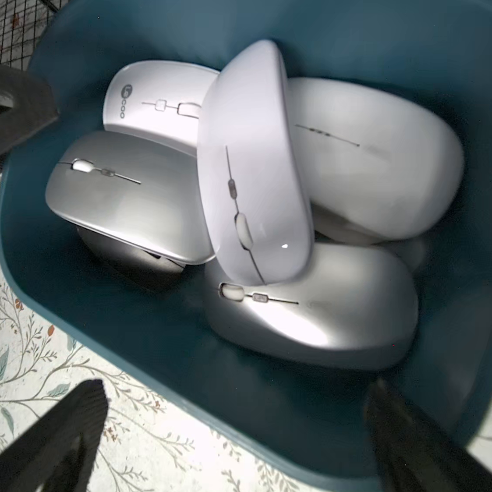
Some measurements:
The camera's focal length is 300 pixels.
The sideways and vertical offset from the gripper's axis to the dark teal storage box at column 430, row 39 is 7 centimetres right and 10 centimetres up.
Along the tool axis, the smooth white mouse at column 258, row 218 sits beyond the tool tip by 5 centimetres.
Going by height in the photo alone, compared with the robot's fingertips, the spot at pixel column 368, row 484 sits lower.
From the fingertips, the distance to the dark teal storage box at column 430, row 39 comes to 14 centimetres.
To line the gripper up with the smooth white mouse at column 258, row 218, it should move 1 centimetre to the right and 3 centimetres up.
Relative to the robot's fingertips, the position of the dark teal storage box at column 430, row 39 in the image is higher.
